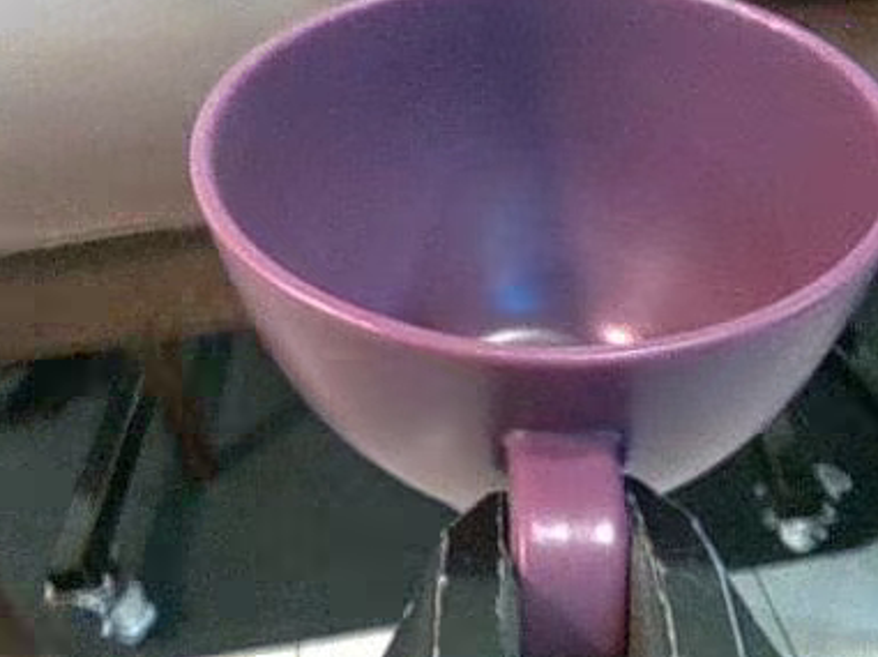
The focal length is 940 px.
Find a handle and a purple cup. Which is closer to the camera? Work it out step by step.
Handle: at (565, 494), depth: about 9.5 cm
Purple cup: at (547, 224), depth: about 18.2 cm
Depths: 9.5 < 18.2
Closer to the camera: handle
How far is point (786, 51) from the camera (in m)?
0.14
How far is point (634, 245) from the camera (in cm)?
17.8
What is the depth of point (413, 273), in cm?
17.8
